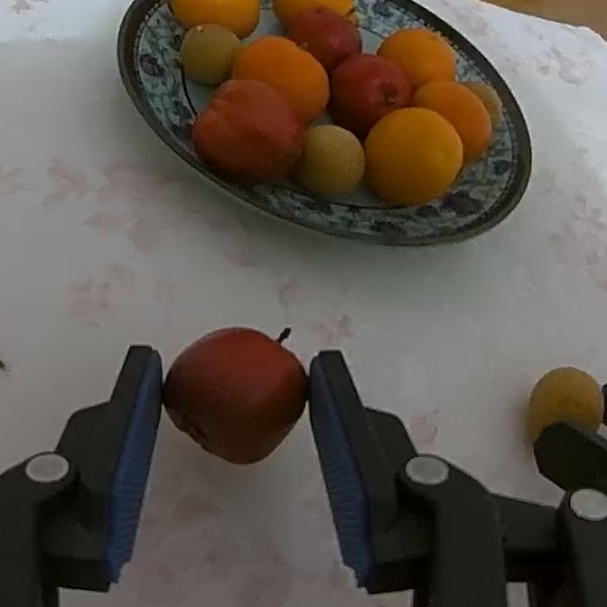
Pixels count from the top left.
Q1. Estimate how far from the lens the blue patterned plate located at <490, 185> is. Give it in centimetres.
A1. around 19.8 cm

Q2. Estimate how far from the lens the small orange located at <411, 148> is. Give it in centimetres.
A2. around 16.9 cm

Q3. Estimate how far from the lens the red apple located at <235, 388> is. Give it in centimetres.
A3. around 10.8 cm

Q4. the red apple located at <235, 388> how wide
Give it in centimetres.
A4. around 2.8 cm

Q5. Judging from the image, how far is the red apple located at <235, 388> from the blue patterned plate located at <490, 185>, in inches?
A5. around 5.6 in

